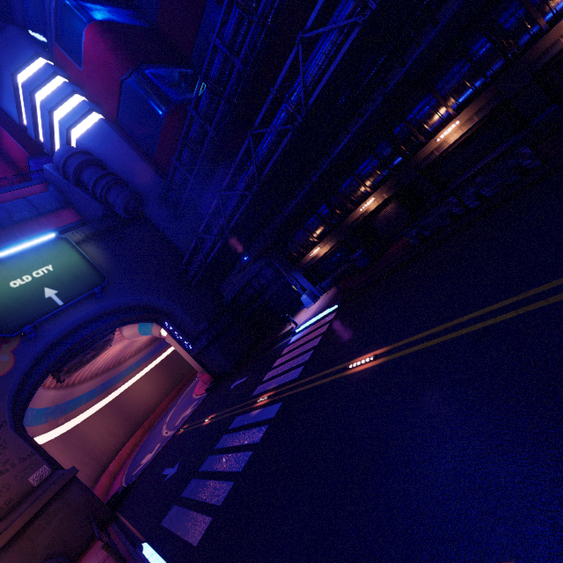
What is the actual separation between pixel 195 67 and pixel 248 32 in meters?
16.2

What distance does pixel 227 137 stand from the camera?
27.3 m

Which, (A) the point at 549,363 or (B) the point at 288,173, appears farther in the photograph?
(B) the point at 288,173

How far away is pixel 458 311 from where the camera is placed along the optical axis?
7113 mm

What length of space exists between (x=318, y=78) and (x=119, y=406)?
169 feet

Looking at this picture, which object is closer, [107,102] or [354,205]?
[354,205]

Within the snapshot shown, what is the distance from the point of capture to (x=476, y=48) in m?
11.4

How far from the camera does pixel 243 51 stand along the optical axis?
17328 millimetres

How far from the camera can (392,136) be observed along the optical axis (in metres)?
14.3

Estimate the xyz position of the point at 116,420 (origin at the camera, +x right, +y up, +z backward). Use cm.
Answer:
(-2485, -2087, -4241)

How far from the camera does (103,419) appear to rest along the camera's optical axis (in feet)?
132

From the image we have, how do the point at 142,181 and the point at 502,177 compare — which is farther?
the point at 142,181

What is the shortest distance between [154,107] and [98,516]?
104ft

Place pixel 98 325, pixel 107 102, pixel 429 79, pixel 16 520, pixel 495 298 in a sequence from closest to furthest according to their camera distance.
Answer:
pixel 495 298 < pixel 429 79 < pixel 16 520 < pixel 98 325 < pixel 107 102

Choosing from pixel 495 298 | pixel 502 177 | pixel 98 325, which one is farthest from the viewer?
pixel 98 325

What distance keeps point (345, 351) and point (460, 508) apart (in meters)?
6.87

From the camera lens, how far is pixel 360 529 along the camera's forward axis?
456cm

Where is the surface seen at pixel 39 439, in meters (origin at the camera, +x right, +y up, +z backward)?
(-23.41, -15.25, -27.19)

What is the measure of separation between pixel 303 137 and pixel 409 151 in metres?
5.86

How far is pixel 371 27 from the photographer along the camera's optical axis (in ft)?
40.7

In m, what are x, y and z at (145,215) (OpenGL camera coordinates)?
(-14.10, 6.89, -29.20)

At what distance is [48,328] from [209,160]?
59.3 feet

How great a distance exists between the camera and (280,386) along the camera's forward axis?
1312 cm
